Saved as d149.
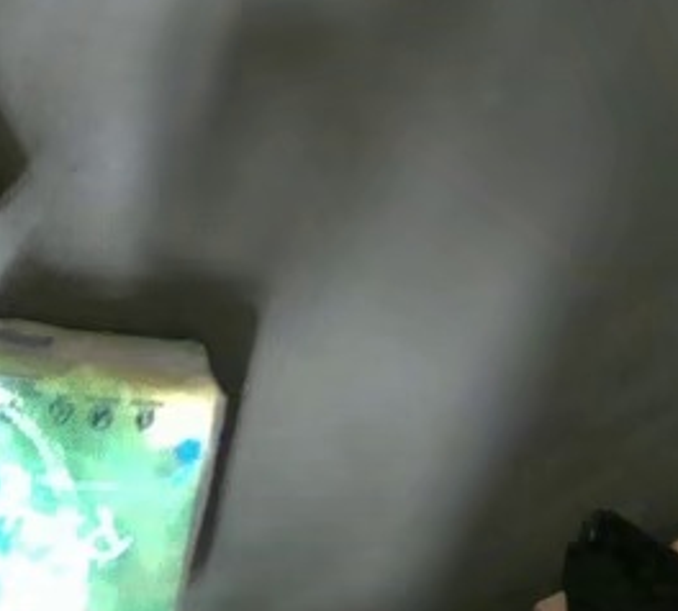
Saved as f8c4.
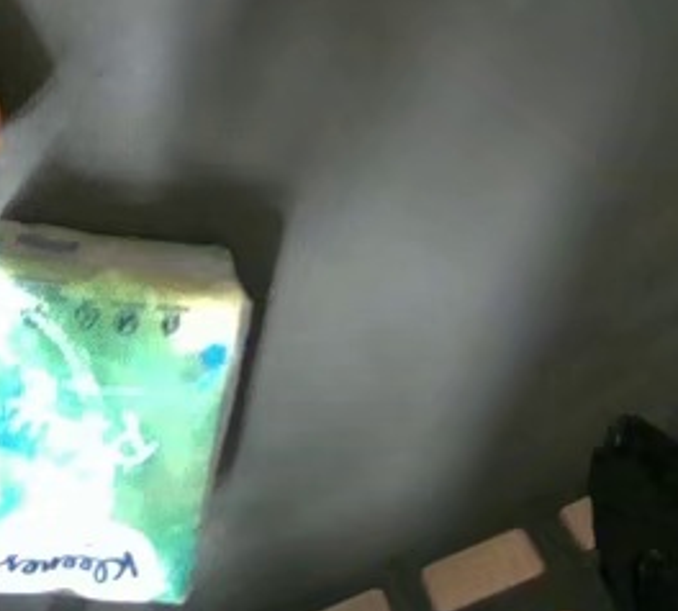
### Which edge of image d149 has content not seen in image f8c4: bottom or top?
Top.

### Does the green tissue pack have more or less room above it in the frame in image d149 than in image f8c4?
More.

